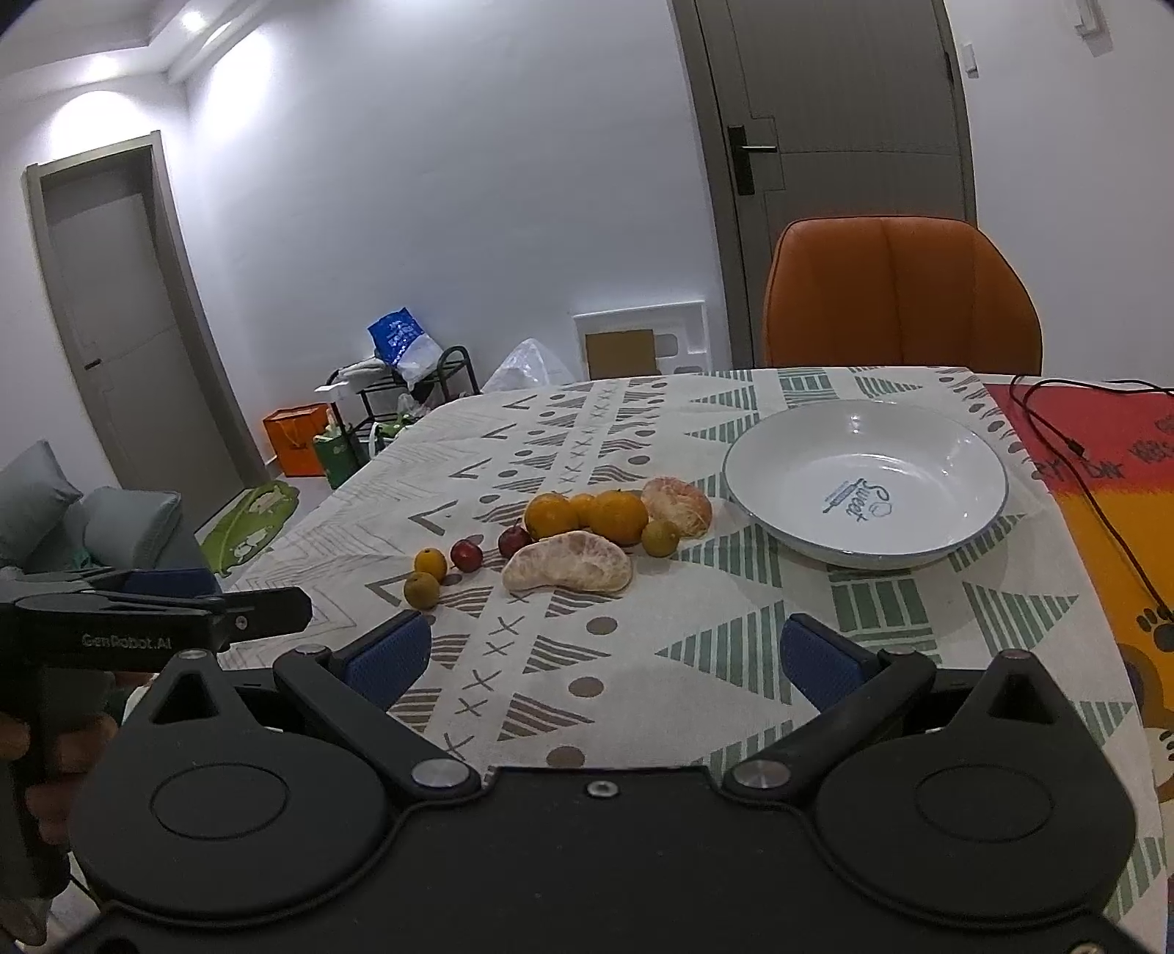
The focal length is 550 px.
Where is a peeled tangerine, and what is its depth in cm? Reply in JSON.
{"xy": [677, 505], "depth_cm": 39.4}
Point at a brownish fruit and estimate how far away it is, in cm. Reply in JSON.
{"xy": [420, 589], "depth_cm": 35.8}
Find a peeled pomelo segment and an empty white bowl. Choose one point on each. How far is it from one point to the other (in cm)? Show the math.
Peeled pomelo segment: at (569, 563), depth ≈ 36.2 cm
Empty white bowl: at (756, 478), depth ≈ 39.1 cm
Offset across the image ≈ 14.6 cm
Depth offset = 39.1 - 36.2 = 2.9 cm
Straight-line distance = √(offset across the image² + depth offset²) = √(14.6² + 2.9²) = 14.9 cm
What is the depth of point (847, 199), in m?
1.431
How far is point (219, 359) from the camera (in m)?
2.218
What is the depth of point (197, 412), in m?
2.218
